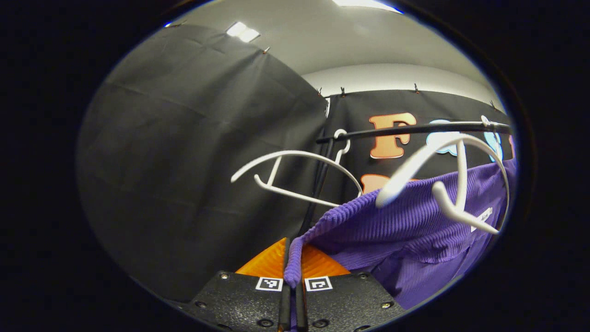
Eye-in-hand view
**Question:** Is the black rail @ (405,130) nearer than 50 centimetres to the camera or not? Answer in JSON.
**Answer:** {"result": true}

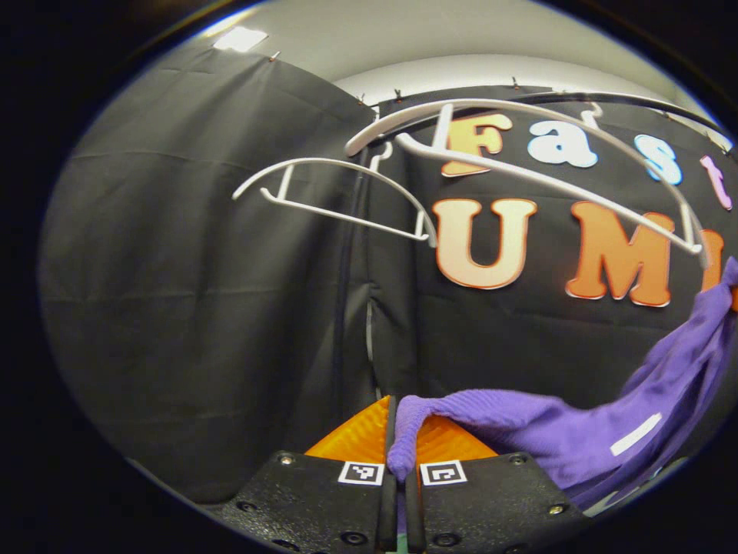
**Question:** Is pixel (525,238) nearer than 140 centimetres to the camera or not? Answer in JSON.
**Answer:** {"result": true}

